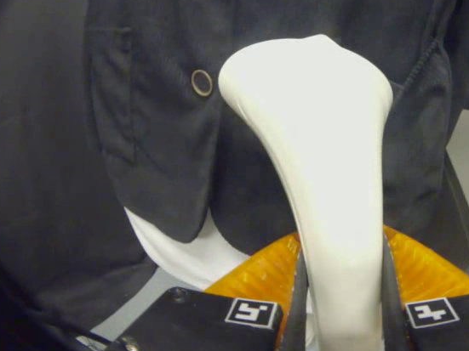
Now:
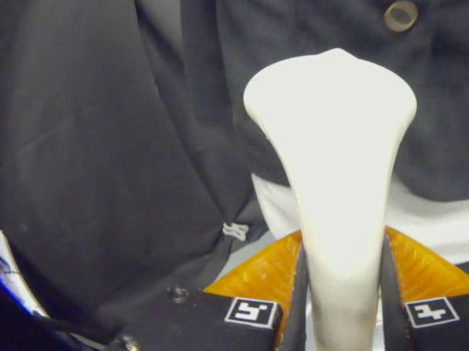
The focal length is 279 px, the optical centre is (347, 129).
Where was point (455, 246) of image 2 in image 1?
hidden
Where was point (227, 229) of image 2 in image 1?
hidden
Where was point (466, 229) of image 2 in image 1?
hidden
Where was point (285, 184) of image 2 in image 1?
[140, 215]
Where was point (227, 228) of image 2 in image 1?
hidden
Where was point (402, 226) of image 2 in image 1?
hidden
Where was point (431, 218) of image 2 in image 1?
hidden
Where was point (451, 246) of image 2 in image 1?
hidden
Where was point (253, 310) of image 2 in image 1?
on the gripper
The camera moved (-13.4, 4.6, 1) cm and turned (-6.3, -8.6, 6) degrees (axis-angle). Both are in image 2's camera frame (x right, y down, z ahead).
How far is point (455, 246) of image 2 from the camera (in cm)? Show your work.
Match in image 1: hidden, so can't triangulate
Depth by eye ≈ 31.9 cm
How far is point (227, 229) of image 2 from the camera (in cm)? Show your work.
Match in image 1: hidden, so can't triangulate
Depth by eye ≈ 124.3 cm
